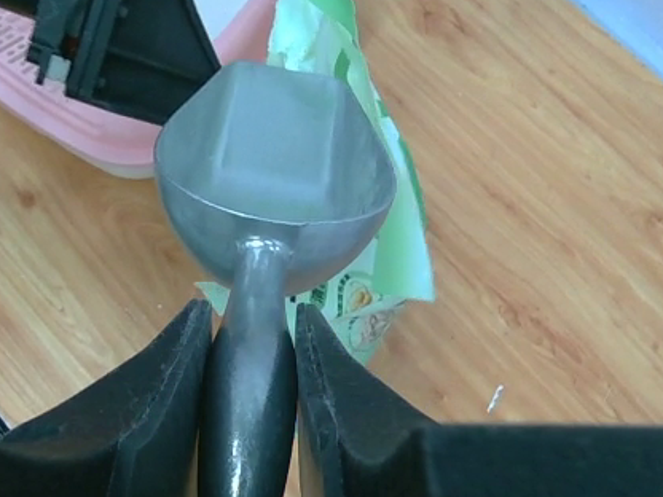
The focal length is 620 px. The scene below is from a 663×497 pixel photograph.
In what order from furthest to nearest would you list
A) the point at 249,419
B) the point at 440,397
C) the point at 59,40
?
the point at 440,397 → the point at 59,40 → the point at 249,419

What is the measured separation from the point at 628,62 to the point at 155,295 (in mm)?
564

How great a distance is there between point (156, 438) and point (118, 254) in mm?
444

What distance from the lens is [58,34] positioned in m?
0.219

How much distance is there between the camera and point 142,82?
251 millimetres

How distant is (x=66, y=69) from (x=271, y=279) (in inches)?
5.13

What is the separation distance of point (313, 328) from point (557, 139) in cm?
57.4

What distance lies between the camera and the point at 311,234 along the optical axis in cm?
17.6

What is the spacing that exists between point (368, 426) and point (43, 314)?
17.59 inches

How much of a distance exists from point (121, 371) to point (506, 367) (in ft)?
1.574

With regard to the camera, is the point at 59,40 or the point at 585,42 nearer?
the point at 59,40

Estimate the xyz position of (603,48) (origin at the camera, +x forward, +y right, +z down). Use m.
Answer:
(0.697, 0.296, -0.219)

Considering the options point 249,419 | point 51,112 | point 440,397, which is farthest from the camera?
point 440,397

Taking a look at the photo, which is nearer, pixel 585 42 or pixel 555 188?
pixel 555 188

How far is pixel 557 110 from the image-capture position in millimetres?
649

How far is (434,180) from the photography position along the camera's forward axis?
1.920 feet

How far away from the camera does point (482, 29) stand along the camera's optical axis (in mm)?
668

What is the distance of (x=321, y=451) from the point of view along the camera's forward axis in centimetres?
7.7

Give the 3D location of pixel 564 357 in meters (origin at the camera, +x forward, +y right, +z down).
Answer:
(0.551, 0.200, 0.094)

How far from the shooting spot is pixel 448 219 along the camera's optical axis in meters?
0.574

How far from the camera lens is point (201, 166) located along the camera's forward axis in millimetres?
178

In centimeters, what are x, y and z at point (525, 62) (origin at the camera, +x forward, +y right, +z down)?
(66.4, 20.2, -19.5)

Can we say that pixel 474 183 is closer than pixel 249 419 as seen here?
No
